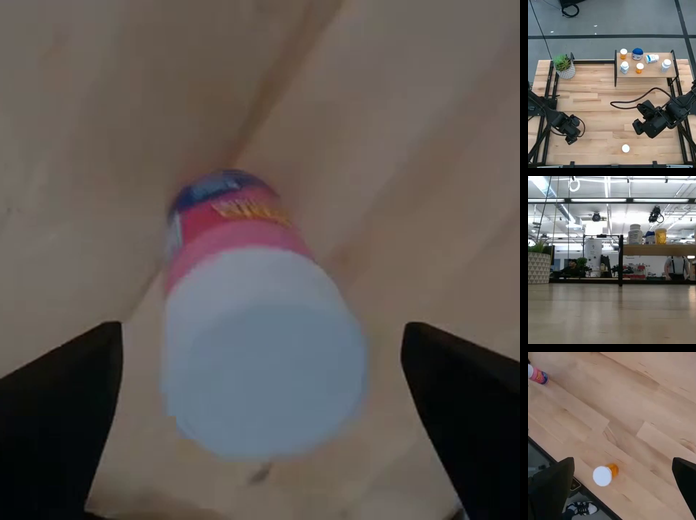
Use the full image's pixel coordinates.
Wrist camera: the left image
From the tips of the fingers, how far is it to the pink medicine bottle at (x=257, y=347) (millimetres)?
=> It's 24 mm.
